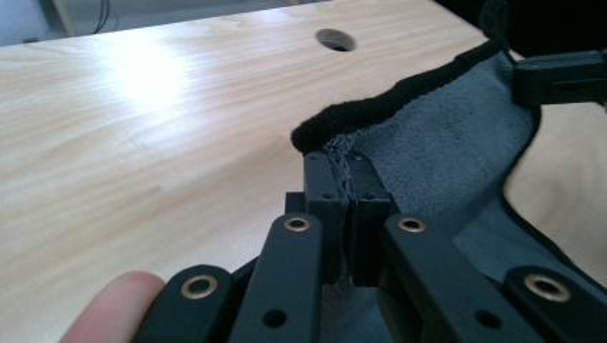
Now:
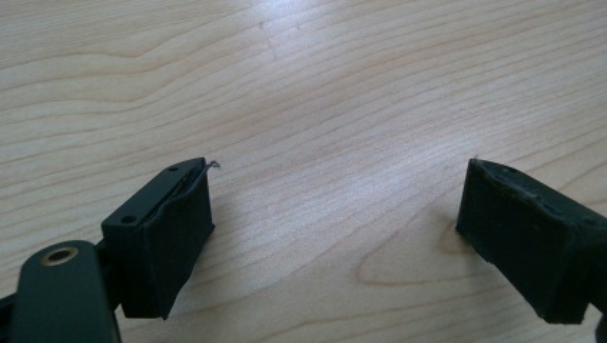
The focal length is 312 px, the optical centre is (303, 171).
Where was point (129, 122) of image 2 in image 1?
out of view
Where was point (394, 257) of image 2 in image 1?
out of view
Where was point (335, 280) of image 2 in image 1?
out of view
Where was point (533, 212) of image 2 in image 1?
on the gripper
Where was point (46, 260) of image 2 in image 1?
on the gripper
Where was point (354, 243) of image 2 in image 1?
out of view
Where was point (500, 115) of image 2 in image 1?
out of view
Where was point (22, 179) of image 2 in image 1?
out of view
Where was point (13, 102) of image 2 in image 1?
out of view
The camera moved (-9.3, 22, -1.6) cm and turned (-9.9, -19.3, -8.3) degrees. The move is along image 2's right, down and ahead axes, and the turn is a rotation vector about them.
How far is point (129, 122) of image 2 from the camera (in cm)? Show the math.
Same point in image 1: out of view, so can't triangulate
Depth ~ 12.2 cm
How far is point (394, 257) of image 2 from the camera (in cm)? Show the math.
Same point in image 1: out of view, so can't triangulate
Depth ~ 9.8 cm
